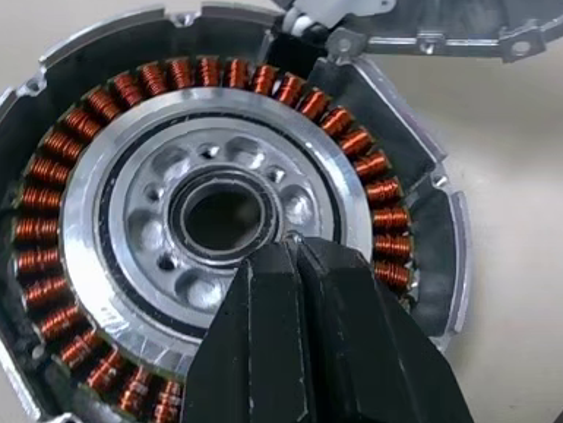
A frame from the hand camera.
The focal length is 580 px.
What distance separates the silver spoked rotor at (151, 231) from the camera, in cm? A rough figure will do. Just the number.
11
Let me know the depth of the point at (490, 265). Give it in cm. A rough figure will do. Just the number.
14
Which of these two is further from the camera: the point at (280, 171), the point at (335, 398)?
point at (280, 171)
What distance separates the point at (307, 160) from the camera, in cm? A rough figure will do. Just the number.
12
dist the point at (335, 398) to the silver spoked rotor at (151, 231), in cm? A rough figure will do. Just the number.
6
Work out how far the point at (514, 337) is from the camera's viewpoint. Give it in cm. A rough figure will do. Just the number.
13
